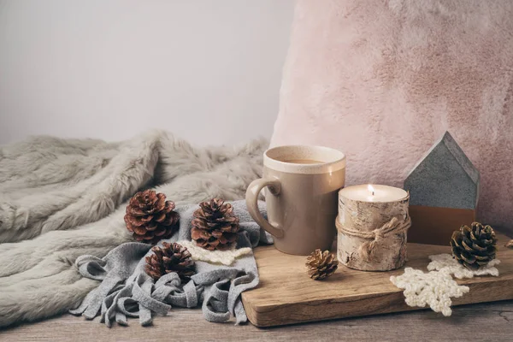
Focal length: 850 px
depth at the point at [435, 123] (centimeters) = 100
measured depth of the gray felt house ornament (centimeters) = 94
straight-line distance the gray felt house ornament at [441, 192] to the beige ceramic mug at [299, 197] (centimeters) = 16
